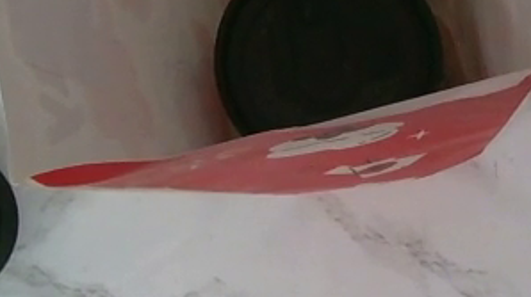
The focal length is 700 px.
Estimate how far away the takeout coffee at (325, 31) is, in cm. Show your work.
Real size: about 8.5 cm
Edge pixels: (214, 61), (427, 5)
Size in the image = sqrt((427 - 214)^2 + (61 - 5)^2) = 220 px
Distance from the camera = focal length * real size / size in the image = 700 * 8.5 / 220 = 27.0 cm
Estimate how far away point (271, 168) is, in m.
0.22
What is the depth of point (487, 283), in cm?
37.9
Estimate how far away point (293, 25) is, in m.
0.26
